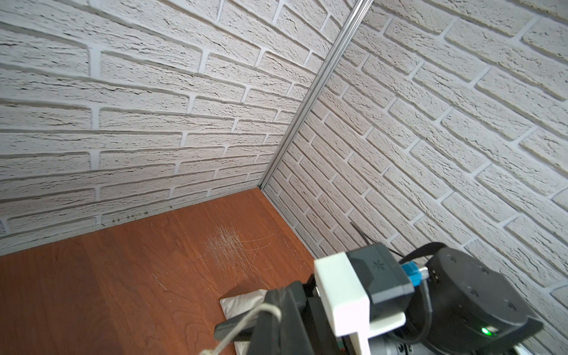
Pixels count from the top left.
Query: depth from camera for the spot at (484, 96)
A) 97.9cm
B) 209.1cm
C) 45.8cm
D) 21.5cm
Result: C
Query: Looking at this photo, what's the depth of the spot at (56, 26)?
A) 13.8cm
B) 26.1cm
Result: B
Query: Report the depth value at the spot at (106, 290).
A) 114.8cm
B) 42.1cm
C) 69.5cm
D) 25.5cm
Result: B
